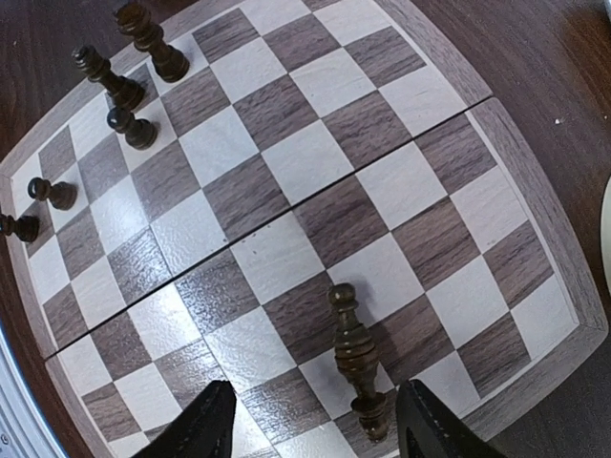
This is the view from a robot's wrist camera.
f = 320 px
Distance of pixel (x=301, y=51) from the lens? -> 14.4 cm
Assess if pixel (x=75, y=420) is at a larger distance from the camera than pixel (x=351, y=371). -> Yes
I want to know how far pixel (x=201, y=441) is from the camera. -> 6.2 cm
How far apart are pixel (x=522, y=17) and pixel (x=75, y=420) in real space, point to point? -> 39.3 cm
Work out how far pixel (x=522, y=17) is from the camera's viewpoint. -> 16.6 cm
